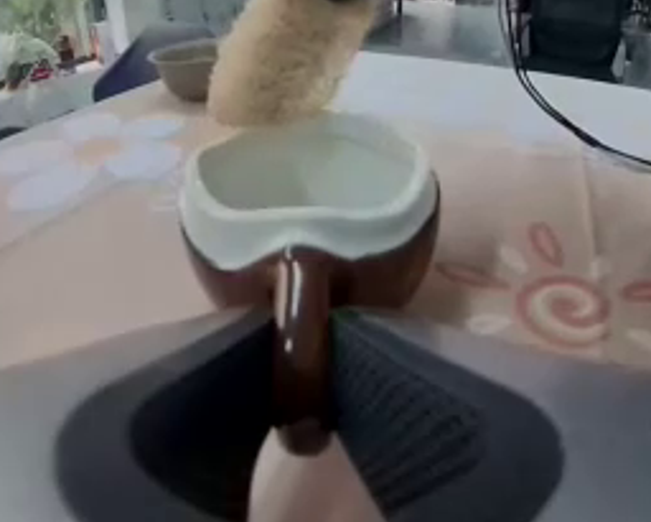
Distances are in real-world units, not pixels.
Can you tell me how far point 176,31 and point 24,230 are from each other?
25.32 inches

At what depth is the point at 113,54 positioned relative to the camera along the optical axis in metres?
2.034

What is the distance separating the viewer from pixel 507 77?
1.307 feet

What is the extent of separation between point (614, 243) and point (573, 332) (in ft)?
0.241

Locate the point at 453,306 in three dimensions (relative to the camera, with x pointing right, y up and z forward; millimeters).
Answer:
(55, -21, 172)

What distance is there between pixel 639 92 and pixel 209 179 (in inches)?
19.66

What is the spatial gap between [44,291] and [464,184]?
0.248 meters

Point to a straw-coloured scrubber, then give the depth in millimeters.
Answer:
[286, 42], 140 millimeters

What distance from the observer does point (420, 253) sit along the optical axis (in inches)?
5.50

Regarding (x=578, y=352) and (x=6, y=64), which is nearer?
(x=578, y=352)

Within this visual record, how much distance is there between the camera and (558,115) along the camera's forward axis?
1.018 feet

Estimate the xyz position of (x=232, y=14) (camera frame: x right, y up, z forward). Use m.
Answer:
(-0.623, 1.598, 2.120)

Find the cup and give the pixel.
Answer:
[308, 210]

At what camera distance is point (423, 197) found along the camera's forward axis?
13.4 centimetres

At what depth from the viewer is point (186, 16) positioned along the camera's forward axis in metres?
1.870

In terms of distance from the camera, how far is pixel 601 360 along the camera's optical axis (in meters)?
0.145

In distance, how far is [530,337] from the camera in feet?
0.516

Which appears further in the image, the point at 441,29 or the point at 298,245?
the point at 441,29

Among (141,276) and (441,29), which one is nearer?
(141,276)
